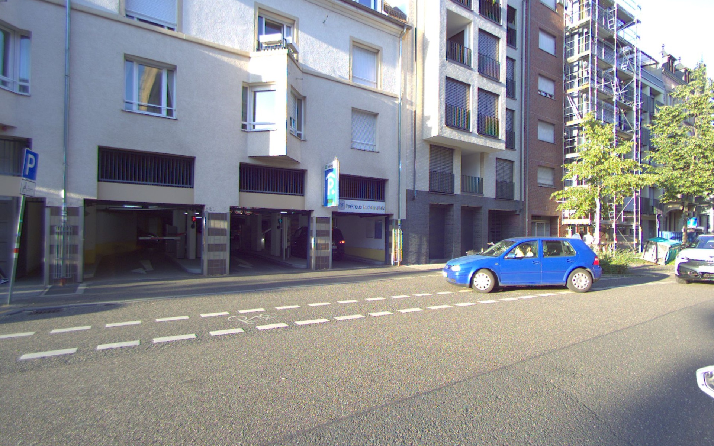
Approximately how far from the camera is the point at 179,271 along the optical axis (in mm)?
12038

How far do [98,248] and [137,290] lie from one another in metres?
11.5

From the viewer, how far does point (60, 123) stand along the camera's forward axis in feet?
32.9

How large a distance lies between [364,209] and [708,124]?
2032cm

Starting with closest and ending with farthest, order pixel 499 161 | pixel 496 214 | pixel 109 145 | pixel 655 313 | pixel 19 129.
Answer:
1. pixel 655 313
2. pixel 19 129
3. pixel 109 145
4. pixel 499 161
5. pixel 496 214

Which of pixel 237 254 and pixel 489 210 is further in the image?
pixel 489 210

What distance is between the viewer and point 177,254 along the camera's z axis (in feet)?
53.8

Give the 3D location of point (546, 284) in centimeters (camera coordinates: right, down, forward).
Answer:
(540, 162, 1059)

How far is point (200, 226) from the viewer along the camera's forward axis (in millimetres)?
12292

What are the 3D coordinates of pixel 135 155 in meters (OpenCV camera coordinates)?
(-8.38, -2.51, 13.71)

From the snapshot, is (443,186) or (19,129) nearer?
(19,129)

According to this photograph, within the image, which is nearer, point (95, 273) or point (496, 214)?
point (95, 273)

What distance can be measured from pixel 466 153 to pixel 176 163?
15.0m

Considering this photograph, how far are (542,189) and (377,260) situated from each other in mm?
13048

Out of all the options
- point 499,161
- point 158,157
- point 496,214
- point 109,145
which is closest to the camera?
point 109,145

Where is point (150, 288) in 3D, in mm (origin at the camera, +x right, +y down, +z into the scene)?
(-5410, 1551, 9443)

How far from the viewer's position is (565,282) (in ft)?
35.7

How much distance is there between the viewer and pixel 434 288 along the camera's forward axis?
383 inches

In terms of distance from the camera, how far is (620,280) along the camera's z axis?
11420mm

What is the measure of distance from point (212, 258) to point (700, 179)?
971 inches

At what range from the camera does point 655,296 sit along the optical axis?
836cm

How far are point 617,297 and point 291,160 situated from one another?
1079 centimetres

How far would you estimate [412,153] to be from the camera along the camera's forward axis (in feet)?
55.9
